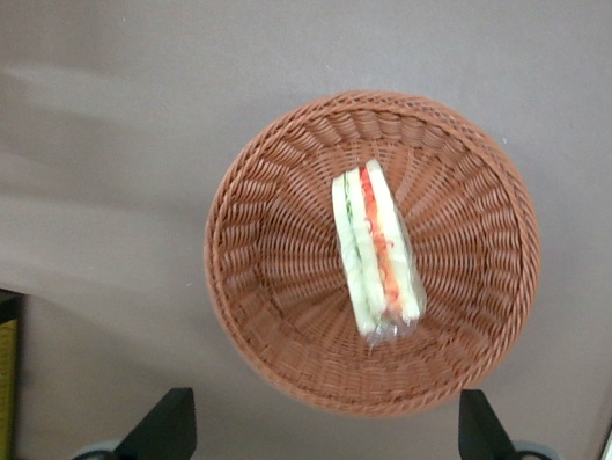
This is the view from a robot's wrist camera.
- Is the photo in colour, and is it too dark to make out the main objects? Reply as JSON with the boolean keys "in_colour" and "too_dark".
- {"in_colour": true, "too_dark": false}
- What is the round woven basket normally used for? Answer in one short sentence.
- It is normally used for holding or carrying things such as food.
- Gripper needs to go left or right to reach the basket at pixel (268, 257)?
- Left
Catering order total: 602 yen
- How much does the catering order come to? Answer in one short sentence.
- The catering order comes to 602 yen.
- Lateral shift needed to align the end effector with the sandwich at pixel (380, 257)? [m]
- Right: 0.025 metres
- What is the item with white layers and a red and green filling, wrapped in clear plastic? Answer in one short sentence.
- It is a sandwich.
